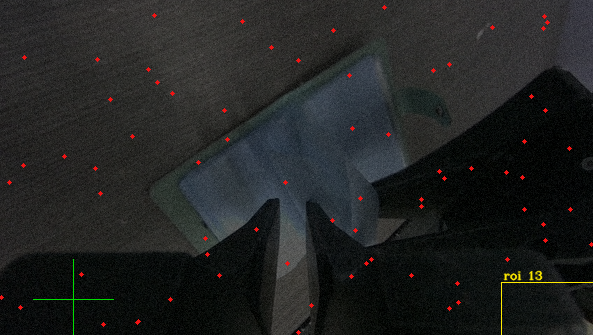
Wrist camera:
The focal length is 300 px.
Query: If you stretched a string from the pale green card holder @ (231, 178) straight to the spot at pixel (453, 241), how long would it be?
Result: 4.3 inches
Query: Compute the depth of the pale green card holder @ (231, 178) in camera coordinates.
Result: 6.3 inches
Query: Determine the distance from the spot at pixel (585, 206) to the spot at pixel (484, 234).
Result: 1.4 inches
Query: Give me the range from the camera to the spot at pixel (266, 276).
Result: 3.5 inches
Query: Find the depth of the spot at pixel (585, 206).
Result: 4.3 inches
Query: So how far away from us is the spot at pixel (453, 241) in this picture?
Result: 5.0 inches
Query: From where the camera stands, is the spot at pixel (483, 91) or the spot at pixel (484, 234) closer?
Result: the spot at pixel (484, 234)
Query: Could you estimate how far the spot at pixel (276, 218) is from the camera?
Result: 5.1 inches
